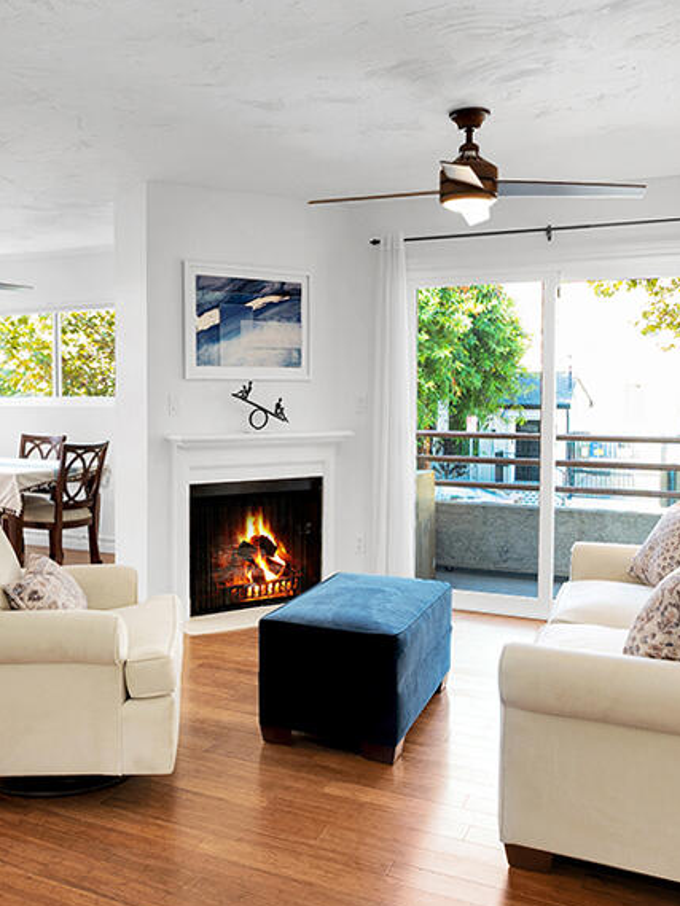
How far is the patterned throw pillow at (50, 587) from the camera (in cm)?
313.7
